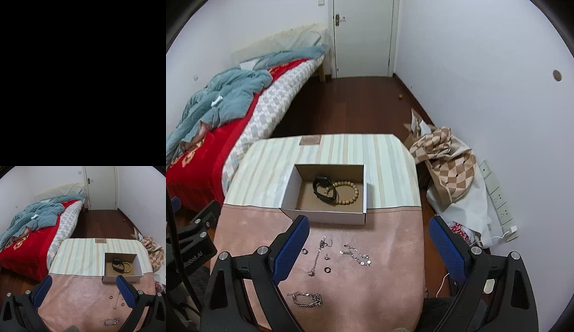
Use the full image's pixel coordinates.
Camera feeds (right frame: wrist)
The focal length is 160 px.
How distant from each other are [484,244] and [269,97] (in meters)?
1.358

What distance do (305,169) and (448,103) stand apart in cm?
107.7

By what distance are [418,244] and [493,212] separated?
1.973 feet

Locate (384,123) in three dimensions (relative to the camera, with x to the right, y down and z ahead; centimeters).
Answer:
(12.6, -37.5, 135.8)

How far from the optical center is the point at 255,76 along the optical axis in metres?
0.728

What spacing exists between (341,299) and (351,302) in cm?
2.2

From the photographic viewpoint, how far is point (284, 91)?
0.803 meters

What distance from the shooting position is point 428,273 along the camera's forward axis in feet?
1.997

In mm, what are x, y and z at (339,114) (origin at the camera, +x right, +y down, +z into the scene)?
(-290, -497, 1435)

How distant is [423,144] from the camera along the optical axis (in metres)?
0.762

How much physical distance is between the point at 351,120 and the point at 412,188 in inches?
43.76

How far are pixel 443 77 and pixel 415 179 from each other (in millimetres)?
1005

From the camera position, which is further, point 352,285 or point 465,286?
point 352,285

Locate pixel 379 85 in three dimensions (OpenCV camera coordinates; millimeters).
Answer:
(132, -1096, 1947)

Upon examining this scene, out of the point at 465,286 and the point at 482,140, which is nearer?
the point at 465,286

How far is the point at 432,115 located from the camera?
1.272m

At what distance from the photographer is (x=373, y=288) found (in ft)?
0.815

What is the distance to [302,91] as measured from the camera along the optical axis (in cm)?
181.0

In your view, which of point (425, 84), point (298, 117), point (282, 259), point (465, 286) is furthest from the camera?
point (298, 117)

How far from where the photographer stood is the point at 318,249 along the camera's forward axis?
0.296 metres

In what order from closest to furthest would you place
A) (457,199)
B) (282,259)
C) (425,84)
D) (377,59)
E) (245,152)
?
1. (282,259)
2. (245,152)
3. (457,199)
4. (425,84)
5. (377,59)

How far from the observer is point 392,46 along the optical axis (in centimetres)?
180.1

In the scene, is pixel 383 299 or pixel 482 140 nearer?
pixel 383 299
